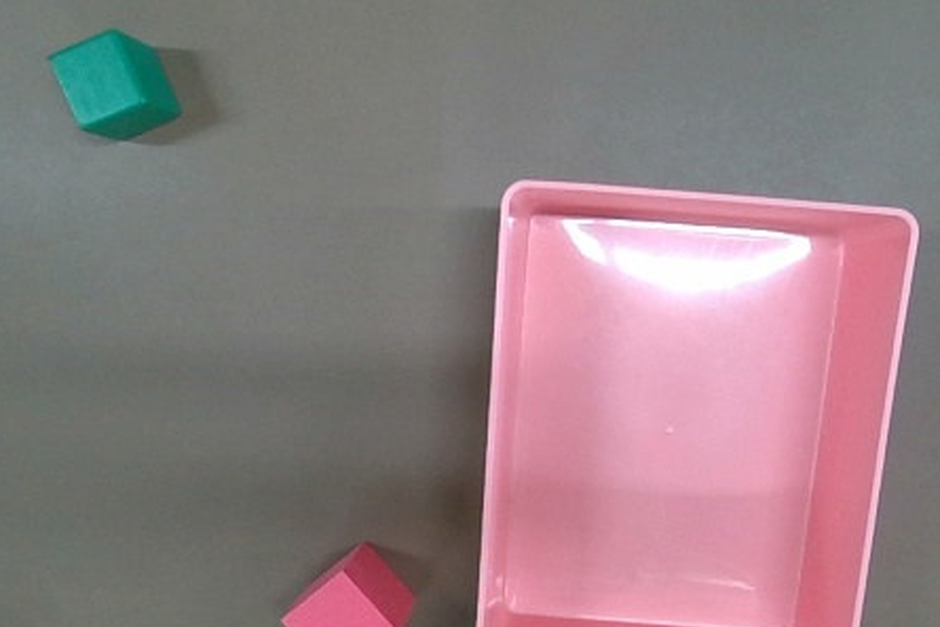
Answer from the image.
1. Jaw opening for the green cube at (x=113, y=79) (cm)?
6.4 cm
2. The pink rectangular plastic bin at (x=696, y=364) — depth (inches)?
22.8 in
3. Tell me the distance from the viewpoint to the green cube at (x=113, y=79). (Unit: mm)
515 mm
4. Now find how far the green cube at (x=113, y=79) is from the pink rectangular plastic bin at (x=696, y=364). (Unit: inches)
16.8 in
